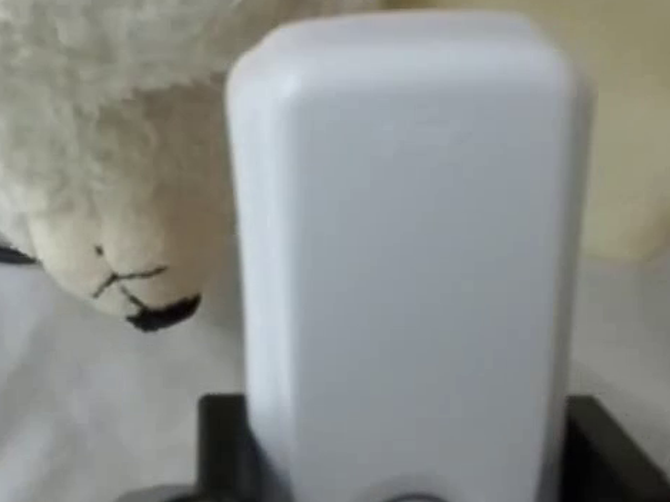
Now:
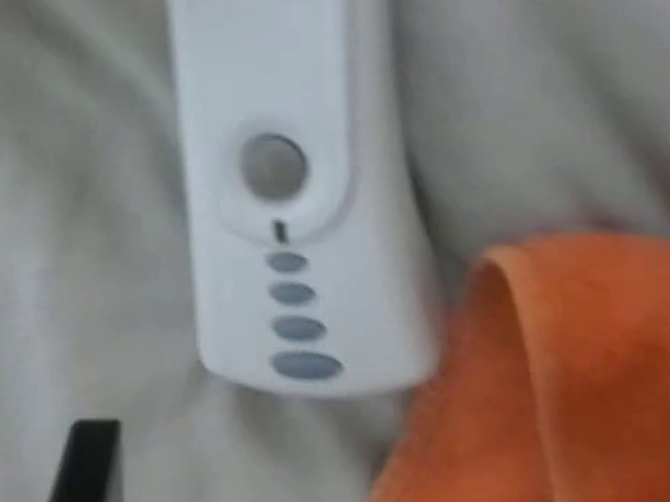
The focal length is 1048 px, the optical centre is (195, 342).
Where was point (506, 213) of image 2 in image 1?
out of view
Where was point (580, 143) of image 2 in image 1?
out of view
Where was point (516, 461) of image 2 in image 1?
out of view
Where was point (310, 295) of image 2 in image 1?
out of view
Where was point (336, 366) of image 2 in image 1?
out of view
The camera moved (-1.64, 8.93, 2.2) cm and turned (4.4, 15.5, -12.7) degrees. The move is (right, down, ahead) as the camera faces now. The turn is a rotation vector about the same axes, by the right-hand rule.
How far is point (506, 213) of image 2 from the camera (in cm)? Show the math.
In image 1: out of view, so can't triangulate
Depth by eye ≈ 23.6 cm
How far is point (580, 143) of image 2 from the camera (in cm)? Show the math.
In image 1: out of view, so can't triangulate
Depth by eye ≈ 22.6 cm
